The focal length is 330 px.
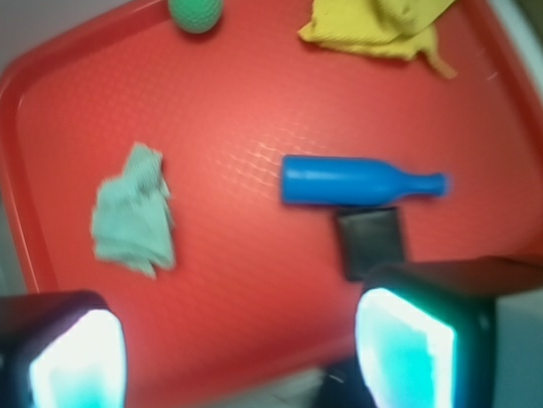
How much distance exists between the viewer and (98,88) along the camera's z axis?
0.835 ft

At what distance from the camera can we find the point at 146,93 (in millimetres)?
254

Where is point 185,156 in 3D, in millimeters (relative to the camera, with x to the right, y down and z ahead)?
(-67, -37, 250)

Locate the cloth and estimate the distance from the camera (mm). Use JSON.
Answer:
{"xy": [134, 213], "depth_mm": 226}

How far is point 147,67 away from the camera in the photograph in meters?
0.255

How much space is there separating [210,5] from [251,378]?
275 millimetres

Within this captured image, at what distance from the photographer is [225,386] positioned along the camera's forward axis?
0.754 ft

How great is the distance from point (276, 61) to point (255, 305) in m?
0.188

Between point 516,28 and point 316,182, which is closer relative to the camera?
point 316,182

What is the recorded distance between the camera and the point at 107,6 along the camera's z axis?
0.249m

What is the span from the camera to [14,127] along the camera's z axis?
252 mm

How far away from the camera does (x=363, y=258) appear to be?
227 mm

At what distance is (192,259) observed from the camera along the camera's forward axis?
245 millimetres

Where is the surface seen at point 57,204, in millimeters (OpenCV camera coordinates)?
(-174, 1, 248)

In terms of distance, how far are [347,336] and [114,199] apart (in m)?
0.191

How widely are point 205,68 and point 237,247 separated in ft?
0.471
